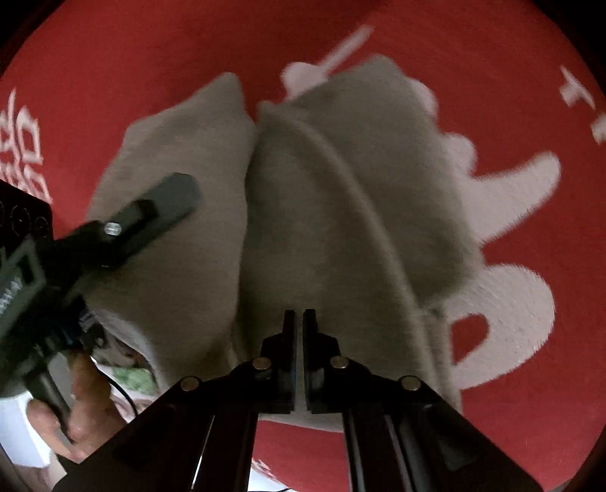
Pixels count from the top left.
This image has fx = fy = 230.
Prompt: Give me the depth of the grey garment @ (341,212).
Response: 0.123 meters.

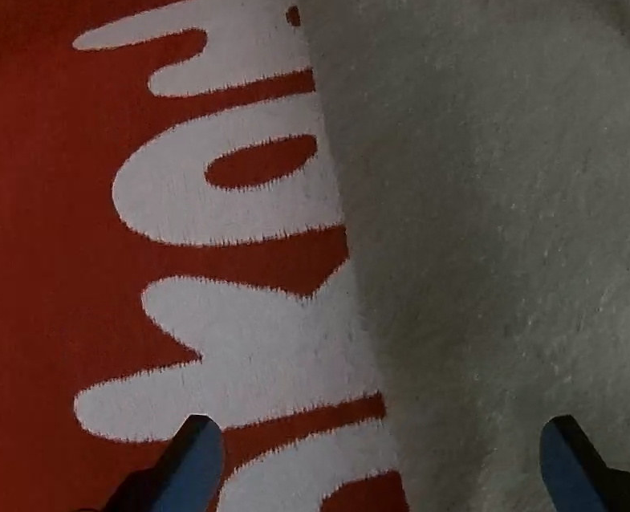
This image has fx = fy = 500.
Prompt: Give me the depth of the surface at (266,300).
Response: 0.170 meters.

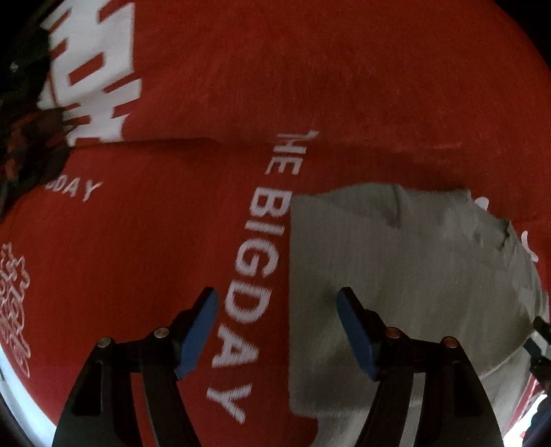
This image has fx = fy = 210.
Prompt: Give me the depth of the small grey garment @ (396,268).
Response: 0.130 meters.

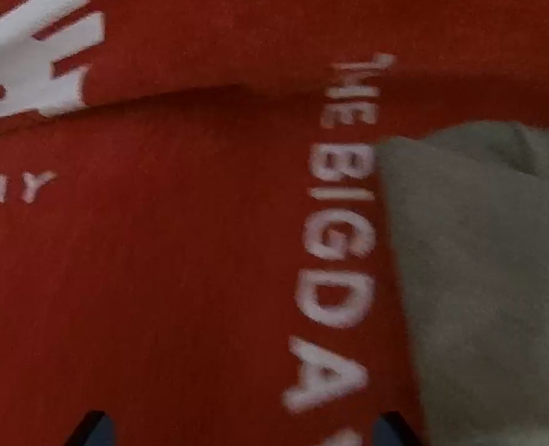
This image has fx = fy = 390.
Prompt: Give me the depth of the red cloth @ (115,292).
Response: 0.179 meters.

